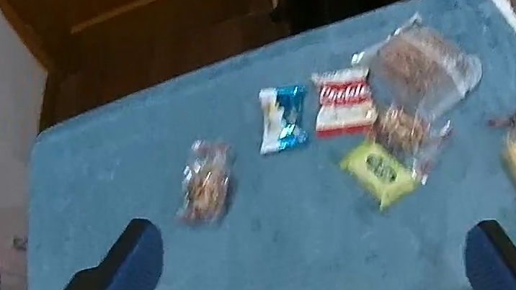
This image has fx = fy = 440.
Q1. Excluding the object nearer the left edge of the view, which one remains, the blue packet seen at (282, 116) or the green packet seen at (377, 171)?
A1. The green packet

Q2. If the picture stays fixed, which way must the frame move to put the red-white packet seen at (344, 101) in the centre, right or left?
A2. Right

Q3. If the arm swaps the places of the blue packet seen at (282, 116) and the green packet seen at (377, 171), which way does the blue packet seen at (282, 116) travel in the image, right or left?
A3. Right

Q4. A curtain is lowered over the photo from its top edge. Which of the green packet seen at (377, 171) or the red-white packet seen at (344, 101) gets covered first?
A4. The red-white packet

